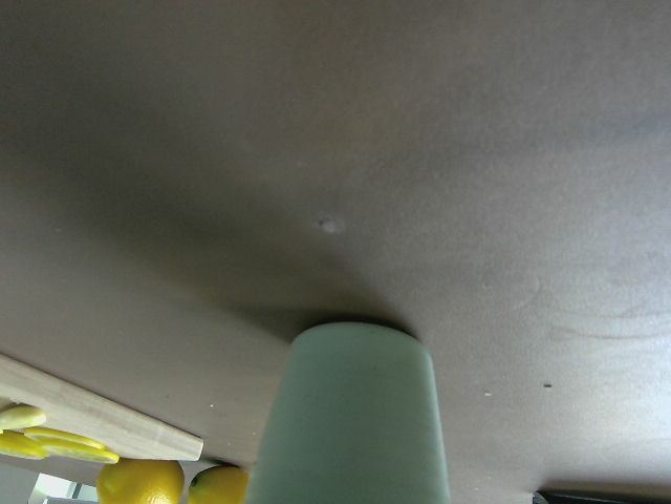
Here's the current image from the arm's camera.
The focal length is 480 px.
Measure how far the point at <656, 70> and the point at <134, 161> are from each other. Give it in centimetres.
11.4 centimetres
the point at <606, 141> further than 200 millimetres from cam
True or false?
false
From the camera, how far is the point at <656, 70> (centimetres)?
8.5 centimetres
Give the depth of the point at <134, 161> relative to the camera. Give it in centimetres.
12.3 centimetres
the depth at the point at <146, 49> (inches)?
3.7 inches
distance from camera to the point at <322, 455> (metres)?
0.135 metres
